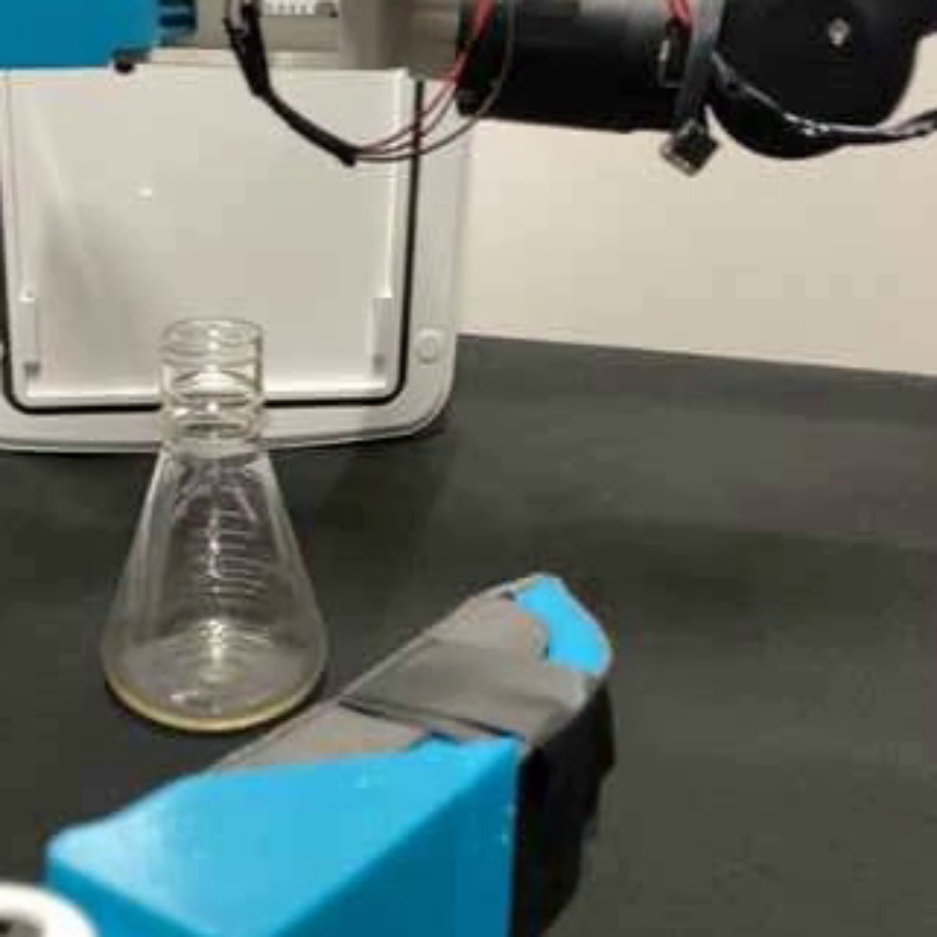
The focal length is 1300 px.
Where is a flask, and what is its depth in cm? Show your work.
Pixel: (217, 646)
Edge pixels: (214, 319), (214, 728)
Size in the image = 728 - 319 = 409 px
Physical size ≈ 13.7 cm
Depth = focal length * physical size / size in the image = 1300 * 13.7 / 409 = 43.5 cm
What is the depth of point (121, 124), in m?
0.628
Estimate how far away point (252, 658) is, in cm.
44.1
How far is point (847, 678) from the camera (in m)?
0.490
